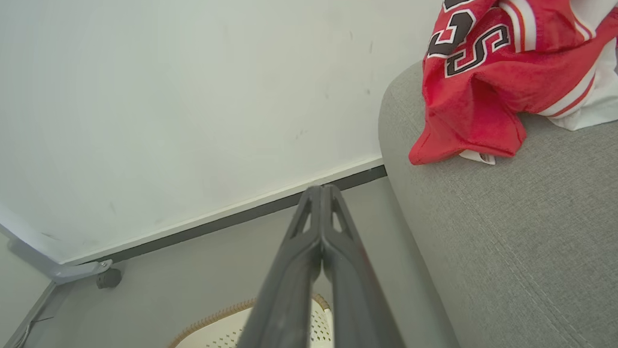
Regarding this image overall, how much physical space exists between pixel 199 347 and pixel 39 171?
654 millimetres

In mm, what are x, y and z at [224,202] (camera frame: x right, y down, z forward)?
(-237, 83, 837)

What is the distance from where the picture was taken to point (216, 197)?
82.4 centimetres

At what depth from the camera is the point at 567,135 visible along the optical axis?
8.74 inches

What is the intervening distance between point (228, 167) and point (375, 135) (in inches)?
15.39

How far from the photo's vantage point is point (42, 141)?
723mm

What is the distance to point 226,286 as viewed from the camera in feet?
2.373

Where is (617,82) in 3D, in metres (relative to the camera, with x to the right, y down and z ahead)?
(0.246, -0.074, 0.200)

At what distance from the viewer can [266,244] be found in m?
0.776

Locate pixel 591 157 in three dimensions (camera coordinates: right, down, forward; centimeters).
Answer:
(22.1, -1.4, 19.8)

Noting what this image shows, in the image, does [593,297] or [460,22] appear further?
[460,22]

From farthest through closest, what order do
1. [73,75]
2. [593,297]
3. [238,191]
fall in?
[238,191] → [73,75] → [593,297]

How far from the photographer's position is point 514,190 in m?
0.224

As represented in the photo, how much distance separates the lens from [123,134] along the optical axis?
71.7 centimetres

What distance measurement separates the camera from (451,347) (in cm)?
43.2

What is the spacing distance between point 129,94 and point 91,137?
0.536ft

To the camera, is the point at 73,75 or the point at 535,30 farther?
the point at 73,75

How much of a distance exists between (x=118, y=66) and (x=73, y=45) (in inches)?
3.48

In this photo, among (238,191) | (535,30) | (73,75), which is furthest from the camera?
(238,191)

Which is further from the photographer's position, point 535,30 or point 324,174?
point 324,174

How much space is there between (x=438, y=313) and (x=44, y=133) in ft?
3.145

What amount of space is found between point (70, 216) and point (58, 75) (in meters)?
0.428

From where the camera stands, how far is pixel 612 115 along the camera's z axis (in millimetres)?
206
